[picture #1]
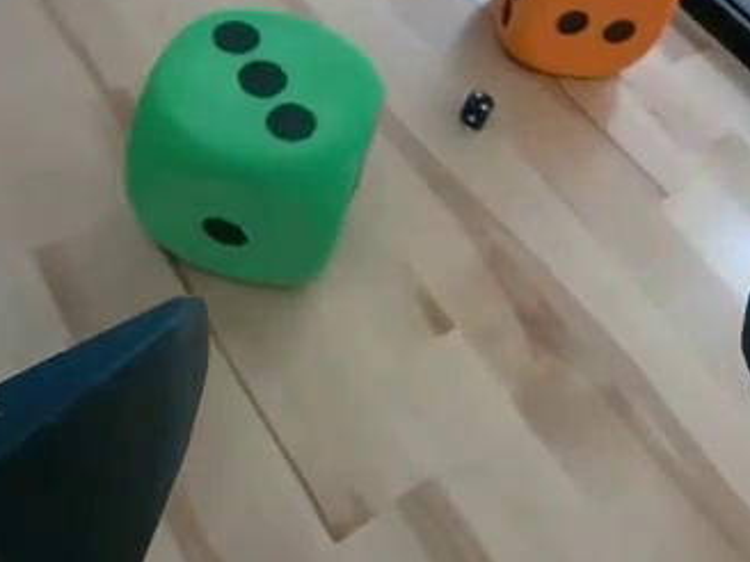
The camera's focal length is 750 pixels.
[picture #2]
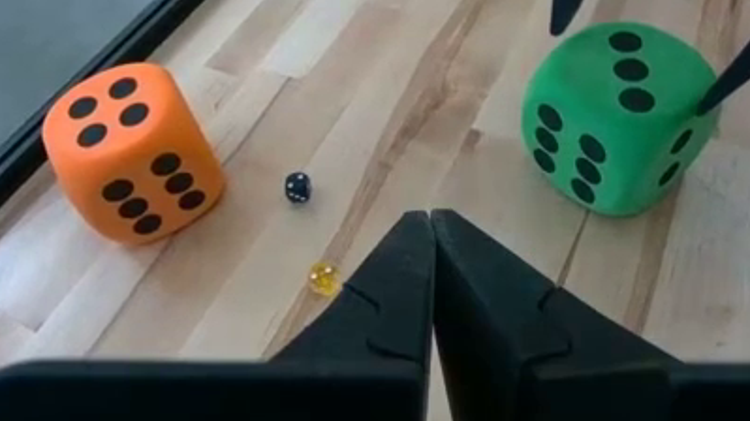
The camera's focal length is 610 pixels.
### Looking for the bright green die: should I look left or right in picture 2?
right

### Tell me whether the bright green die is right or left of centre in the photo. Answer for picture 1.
left

